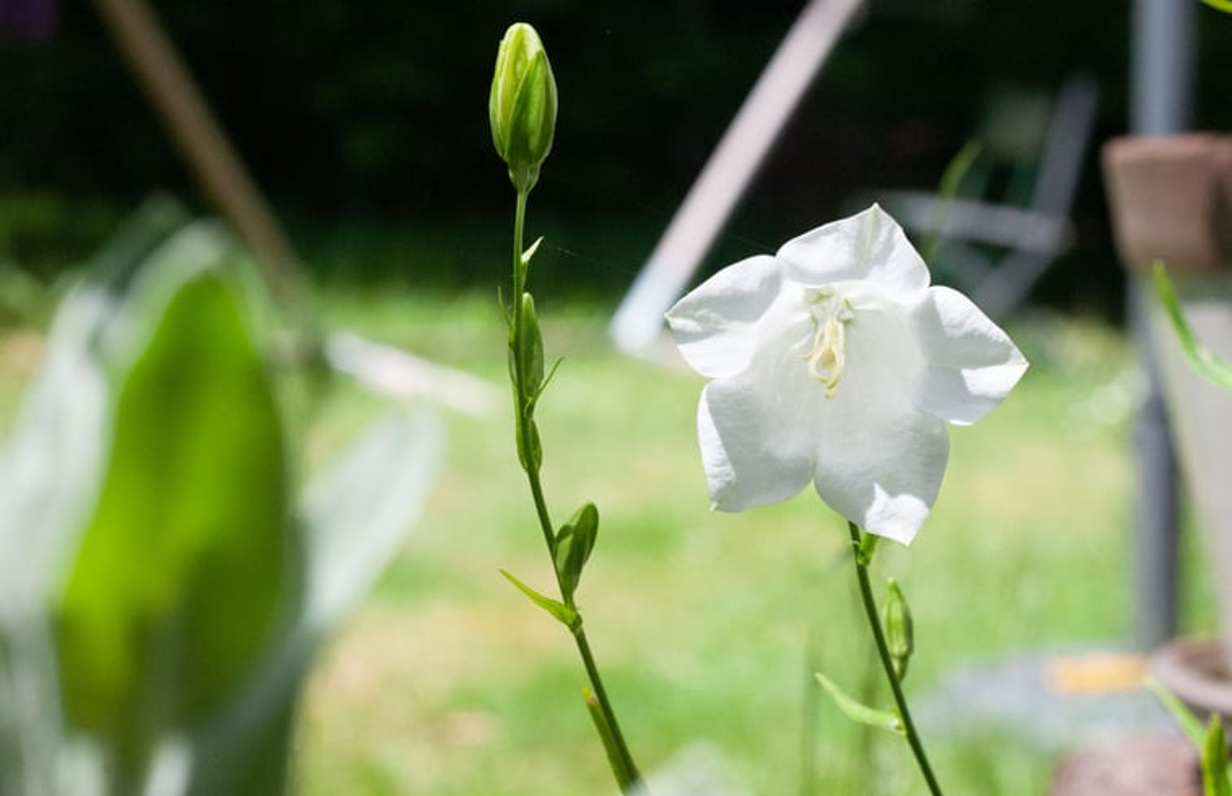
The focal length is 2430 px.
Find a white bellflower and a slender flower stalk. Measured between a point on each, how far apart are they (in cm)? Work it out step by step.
White bellflower: pixel (837, 375), depth: about 39.6 cm
Slender flower stalk: pixel (544, 516), depth: about 40.6 cm
Difference in the image plane: about 5.3 cm
Depth difference = 40.6 - 39.6 = 1.0 cm
Straight-line distance = sqrt(difference in the image plane^2 + depth difference^2) = sqrt(5.3^2 + 1.0^2) = 5.4 cm
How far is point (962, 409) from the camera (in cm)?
39.0
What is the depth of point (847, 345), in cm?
40.9
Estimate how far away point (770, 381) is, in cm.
40.5
